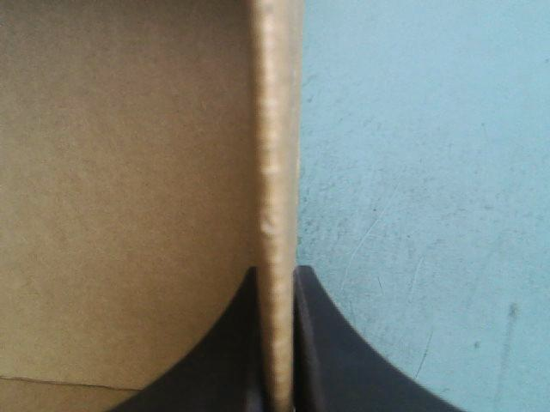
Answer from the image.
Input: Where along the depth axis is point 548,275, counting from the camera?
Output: 0.314 m
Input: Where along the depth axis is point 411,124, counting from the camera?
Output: 0.345 m
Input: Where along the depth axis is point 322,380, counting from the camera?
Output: 0.069 m
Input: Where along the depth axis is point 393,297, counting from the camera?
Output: 0.309 m
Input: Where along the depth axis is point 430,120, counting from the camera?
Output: 0.346 m
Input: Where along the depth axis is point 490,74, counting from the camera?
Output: 0.358 m
